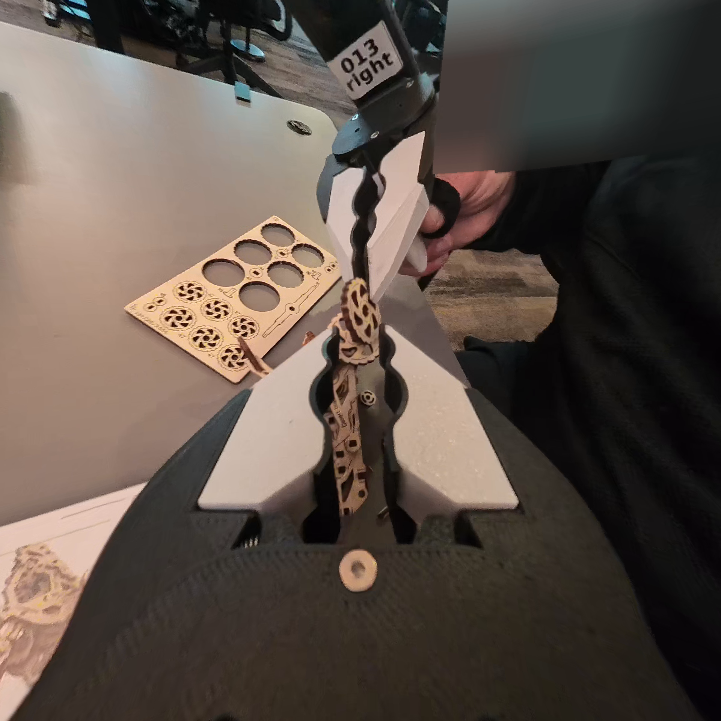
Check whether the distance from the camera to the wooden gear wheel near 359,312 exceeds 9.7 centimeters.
yes
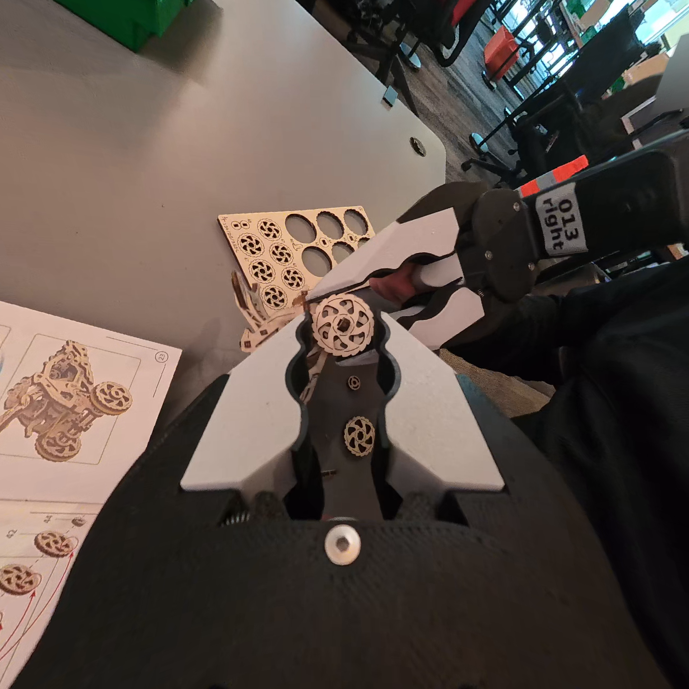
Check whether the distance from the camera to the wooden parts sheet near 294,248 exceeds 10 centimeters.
yes
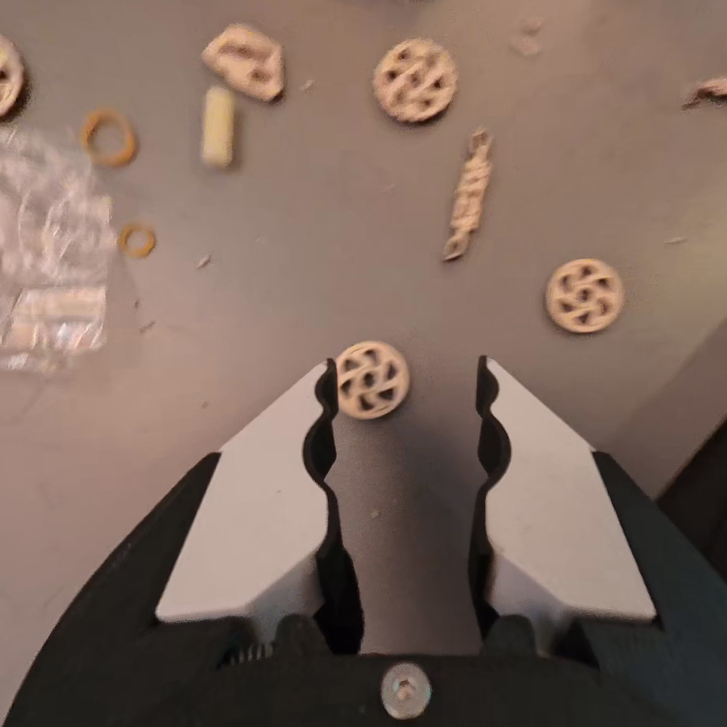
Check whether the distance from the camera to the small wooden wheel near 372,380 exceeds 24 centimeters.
no
